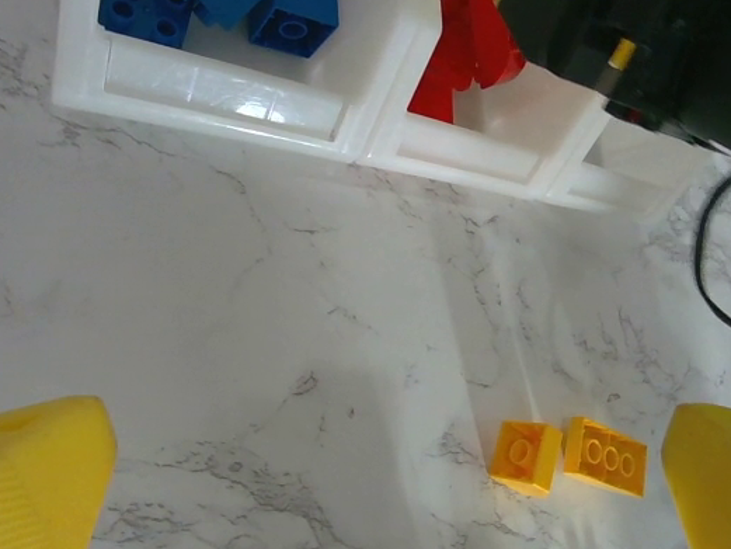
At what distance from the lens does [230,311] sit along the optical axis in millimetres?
236

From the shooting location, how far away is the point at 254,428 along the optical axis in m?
0.233

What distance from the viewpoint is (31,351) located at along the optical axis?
0.196 m

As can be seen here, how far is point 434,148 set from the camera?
258mm

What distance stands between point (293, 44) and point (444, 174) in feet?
0.315

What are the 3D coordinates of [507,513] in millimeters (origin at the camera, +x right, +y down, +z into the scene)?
(77, 129, 298)

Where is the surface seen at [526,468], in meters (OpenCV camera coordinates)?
(0.083, 0.100, 0.282)

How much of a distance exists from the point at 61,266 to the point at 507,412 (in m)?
0.233

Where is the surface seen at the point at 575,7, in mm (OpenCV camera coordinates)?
(71, -90, 180)

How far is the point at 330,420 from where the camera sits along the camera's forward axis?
0.826 feet

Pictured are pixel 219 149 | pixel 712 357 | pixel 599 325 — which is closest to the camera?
pixel 219 149

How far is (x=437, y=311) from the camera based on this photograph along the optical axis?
29.5 cm

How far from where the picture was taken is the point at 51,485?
0.083 m

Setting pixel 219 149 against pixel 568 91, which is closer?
pixel 219 149

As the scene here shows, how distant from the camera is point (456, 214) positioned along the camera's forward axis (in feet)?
1.031

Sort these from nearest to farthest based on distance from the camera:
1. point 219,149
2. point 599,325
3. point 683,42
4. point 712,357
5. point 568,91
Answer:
point 683,42
point 219,149
point 568,91
point 599,325
point 712,357

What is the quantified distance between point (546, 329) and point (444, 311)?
82 millimetres

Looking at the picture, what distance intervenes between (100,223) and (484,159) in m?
0.178

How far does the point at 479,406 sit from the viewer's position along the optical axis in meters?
0.300

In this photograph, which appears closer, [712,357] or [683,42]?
[683,42]

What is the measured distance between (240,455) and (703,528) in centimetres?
18.1

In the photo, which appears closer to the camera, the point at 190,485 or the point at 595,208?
the point at 190,485

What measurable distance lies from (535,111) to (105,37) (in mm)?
219
